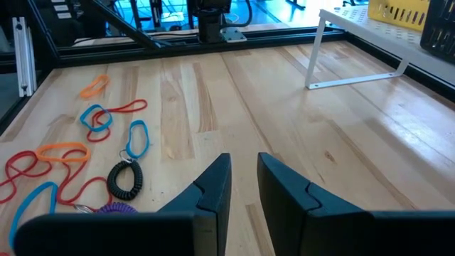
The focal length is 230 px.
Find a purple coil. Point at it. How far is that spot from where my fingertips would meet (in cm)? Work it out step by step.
Where the fingertips would meet: pixel (248, 166), depth ~ 10.9 cm
Purple coil: pixel (116, 207), depth ~ 24.5 cm
Forward = object depth - fingertip depth = 24.5 - 10.9 = 13.6 cm
Right of the fingertips ~ -12.7 cm
Down from the fingertips ~ 6.7 cm
Distance = sqrt(forward**2 + right**2 + down**2) = sqrt(13.6**2 + (-12.7)**2 + 6.7**2) = 19.8 cm
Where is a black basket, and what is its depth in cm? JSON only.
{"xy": [438, 35], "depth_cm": 20.3}
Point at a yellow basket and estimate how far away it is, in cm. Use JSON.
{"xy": [402, 13], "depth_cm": 27.1}
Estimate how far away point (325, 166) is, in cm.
29.1
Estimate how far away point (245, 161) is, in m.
0.299
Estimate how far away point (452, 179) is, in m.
0.275
